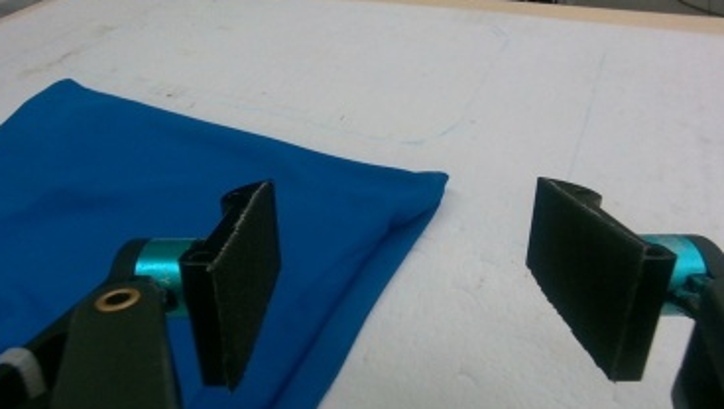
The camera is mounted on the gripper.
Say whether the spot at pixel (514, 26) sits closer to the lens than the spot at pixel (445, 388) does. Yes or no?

No

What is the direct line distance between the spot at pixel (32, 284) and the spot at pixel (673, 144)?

About 35.2 cm

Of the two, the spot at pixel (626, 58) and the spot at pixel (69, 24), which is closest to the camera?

The spot at pixel (626, 58)

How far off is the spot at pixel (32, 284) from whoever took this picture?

About 21.8 cm

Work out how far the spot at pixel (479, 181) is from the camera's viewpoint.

About 23.4 cm

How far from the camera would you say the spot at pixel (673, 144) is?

About 23.7 cm

